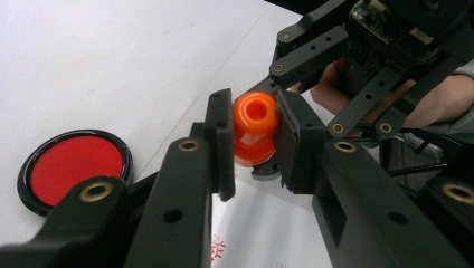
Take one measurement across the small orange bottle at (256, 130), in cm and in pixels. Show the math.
True size ~ 3.1 cm
Edge pixels: (256, 92), (256, 164)
Apparent size = 164 - 92 = 72 px
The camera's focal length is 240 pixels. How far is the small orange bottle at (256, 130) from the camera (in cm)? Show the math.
Depth = focal length * true size / apparent size = 240 * 3.1 / 72 = 10.3 cm
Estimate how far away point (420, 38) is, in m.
0.119
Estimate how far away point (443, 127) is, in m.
0.207
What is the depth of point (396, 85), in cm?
13.2
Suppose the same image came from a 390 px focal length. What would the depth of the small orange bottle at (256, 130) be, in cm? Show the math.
Depth = focal length * true size / apparent size = 390 * 3.1 / 72 = 16.8 cm
